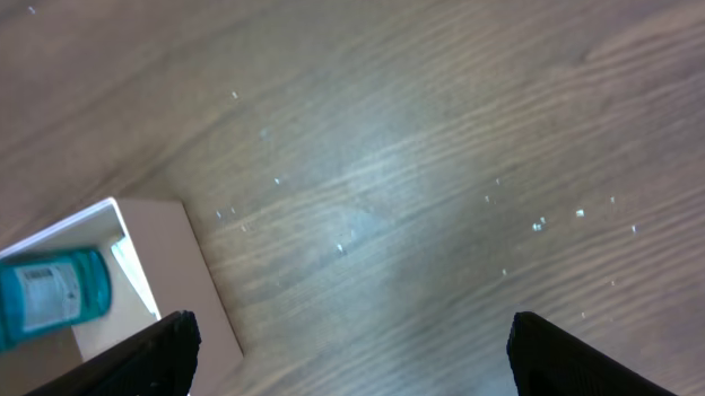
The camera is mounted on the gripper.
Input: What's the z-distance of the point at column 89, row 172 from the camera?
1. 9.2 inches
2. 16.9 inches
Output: 2. 16.9 inches
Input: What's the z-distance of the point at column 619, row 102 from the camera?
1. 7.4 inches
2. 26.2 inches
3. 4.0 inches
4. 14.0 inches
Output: 4. 14.0 inches
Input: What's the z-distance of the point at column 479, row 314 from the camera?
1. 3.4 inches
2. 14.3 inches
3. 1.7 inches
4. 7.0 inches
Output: 2. 14.3 inches
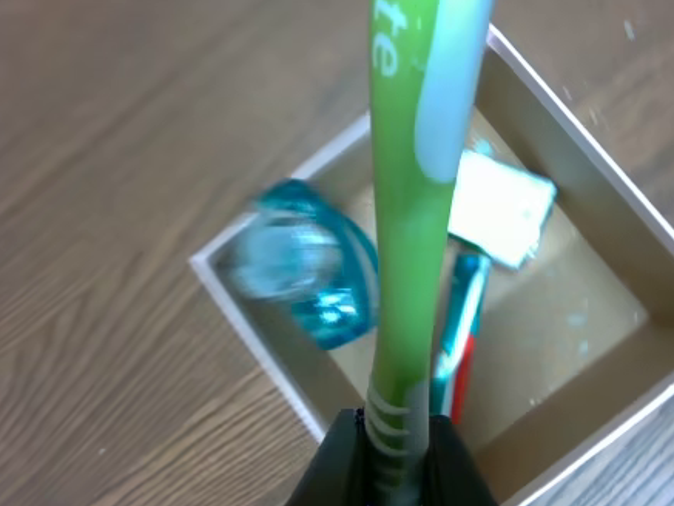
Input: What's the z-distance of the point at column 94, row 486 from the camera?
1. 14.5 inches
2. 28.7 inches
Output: 1. 14.5 inches
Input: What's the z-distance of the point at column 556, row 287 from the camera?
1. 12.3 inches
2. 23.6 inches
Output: 1. 12.3 inches
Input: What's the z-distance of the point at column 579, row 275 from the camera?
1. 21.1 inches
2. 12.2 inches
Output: 2. 12.2 inches
